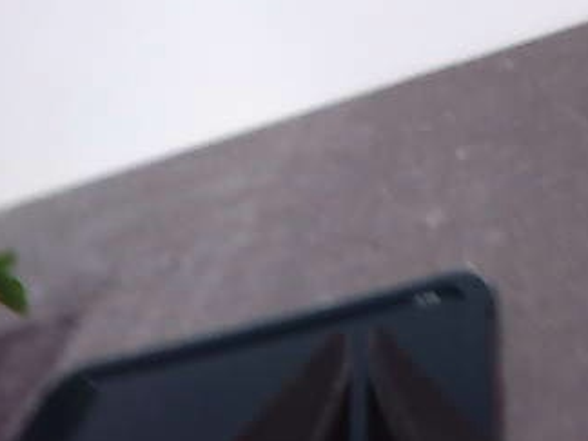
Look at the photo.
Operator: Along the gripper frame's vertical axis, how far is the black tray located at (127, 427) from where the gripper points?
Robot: down: 8.4 in
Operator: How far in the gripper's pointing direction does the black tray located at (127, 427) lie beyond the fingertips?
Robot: around 9.5 in
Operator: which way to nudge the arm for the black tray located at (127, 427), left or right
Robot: left
